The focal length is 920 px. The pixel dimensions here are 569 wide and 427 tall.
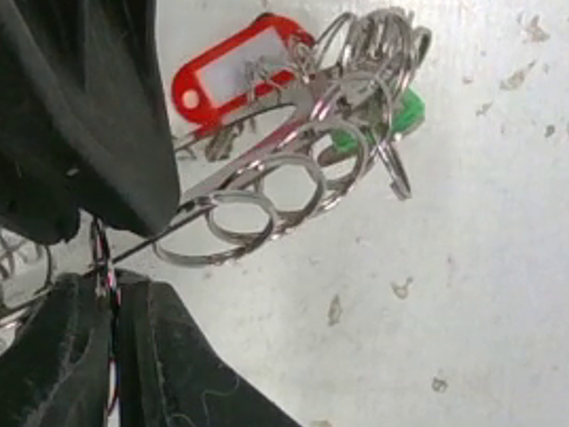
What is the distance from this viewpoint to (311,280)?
0.33 metres

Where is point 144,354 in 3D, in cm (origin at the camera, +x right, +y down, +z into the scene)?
(-1.6, 1.6, 10.5)

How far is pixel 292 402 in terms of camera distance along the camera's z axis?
1.098 ft

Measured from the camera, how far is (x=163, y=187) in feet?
0.46

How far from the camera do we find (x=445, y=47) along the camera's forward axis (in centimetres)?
31.0

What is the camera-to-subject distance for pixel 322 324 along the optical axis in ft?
1.08

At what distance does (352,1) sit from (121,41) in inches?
7.33

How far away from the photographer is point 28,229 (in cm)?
13.3

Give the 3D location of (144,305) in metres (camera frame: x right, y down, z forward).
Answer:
(-0.019, 0.012, 0.123)

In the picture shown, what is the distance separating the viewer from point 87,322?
12.0cm

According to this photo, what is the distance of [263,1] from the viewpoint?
304 millimetres

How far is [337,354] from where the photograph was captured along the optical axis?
33.1 centimetres

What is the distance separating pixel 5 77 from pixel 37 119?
1.0 cm

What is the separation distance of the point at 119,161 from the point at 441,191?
0.21 m

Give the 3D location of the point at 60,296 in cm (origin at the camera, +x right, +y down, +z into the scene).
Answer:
(-3.1, 1.2, 12.5)
